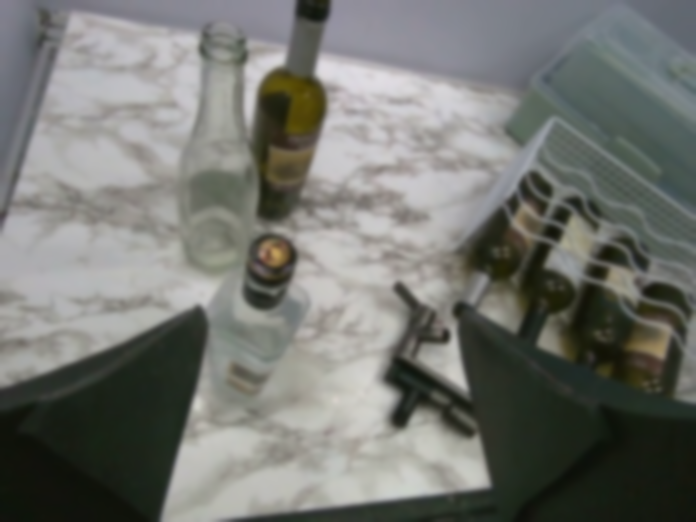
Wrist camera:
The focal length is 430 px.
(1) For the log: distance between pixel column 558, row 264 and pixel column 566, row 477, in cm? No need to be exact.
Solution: That's roughly 57 cm.
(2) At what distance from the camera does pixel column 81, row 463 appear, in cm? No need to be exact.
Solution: Depth: 8 cm.
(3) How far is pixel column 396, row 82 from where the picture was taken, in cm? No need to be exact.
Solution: That's 79 cm.
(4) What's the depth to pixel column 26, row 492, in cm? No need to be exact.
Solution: It's roughly 7 cm from the lens.
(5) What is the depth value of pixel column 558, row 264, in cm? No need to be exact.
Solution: Depth: 59 cm.
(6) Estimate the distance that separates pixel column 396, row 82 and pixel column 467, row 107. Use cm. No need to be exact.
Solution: Just about 15 cm.
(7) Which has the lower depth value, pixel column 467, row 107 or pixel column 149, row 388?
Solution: Pixel column 149, row 388 is closer.
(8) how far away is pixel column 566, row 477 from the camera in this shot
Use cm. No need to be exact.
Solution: The depth is 8 cm.
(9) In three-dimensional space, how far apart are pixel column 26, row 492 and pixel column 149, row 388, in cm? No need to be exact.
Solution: About 4 cm.
